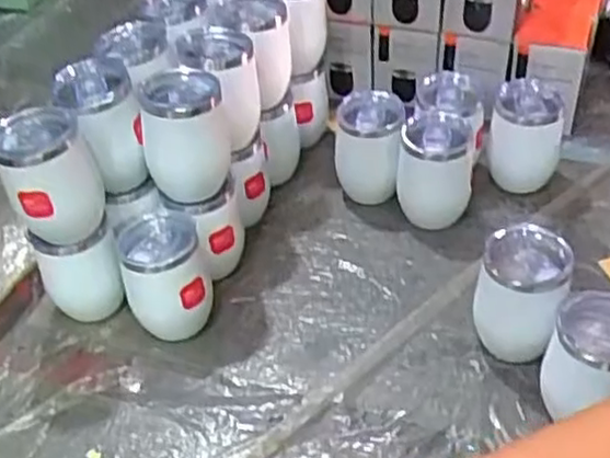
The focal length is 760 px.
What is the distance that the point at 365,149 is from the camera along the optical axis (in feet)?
2.969

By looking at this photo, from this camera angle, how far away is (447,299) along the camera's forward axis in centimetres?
82.6

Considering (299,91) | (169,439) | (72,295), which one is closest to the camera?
(169,439)

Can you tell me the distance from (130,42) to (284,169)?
0.258 meters

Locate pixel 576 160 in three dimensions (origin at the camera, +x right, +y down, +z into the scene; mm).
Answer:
(353, -89, 995)

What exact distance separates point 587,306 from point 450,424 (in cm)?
16.4

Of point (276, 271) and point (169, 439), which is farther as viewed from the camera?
point (276, 271)

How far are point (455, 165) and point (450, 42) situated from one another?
0.845 ft

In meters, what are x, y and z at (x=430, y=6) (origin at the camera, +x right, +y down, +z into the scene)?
(0.162, -0.286, 0.988)

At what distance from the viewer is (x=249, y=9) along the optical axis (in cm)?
90.2

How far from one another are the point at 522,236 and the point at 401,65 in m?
0.434

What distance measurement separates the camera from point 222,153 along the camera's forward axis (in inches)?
31.92

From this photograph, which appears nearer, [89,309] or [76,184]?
[76,184]

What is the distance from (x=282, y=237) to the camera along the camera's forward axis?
92.7 centimetres

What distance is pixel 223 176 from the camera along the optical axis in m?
0.830

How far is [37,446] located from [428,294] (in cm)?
42.6

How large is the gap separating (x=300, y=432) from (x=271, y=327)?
140mm

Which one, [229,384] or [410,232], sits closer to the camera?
[229,384]

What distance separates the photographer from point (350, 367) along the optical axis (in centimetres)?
75.7

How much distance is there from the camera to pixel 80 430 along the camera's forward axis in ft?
2.395

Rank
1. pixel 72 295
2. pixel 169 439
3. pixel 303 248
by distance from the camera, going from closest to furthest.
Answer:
pixel 169 439
pixel 72 295
pixel 303 248

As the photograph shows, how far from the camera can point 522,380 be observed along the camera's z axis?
0.723 metres

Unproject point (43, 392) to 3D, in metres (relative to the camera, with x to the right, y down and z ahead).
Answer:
(-0.266, 0.167, 0.774)
